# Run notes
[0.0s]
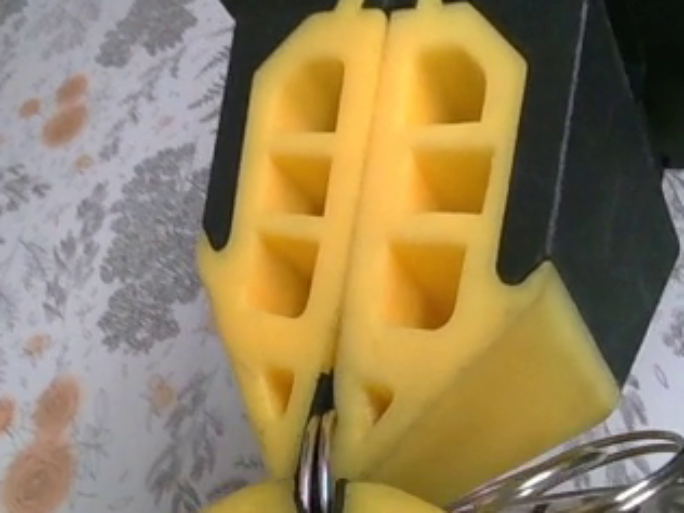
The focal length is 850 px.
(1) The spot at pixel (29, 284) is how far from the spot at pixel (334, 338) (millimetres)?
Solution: Approximately 466 mm.
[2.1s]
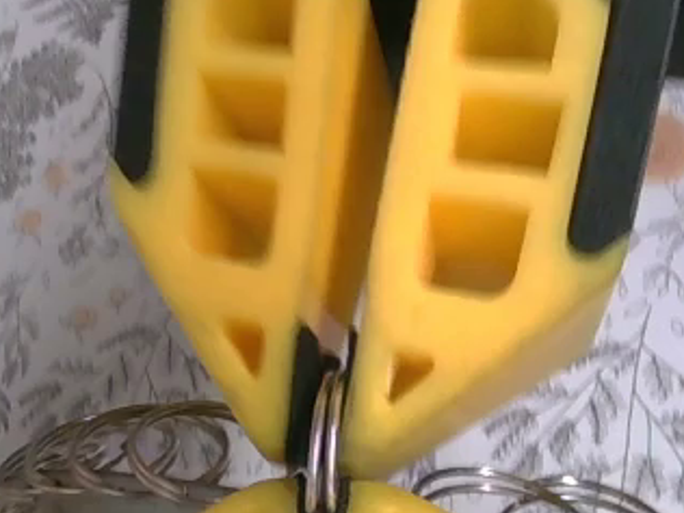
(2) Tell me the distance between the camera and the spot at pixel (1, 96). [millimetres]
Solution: Estimated at 470 mm.
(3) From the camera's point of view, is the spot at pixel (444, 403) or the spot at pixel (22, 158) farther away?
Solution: The spot at pixel (22, 158).
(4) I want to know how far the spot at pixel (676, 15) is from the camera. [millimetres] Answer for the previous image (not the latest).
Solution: Estimated at 123 mm.
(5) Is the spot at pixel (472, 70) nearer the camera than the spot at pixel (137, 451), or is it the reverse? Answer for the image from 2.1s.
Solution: The spot at pixel (472, 70) is nearer the lens.
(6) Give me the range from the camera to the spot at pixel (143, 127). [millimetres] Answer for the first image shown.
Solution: Close to 576 mm.
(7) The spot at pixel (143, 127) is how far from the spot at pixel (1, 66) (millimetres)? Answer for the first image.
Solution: About 215 mm.
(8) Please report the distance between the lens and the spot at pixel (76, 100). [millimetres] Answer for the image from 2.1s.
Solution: That's 459 mm.
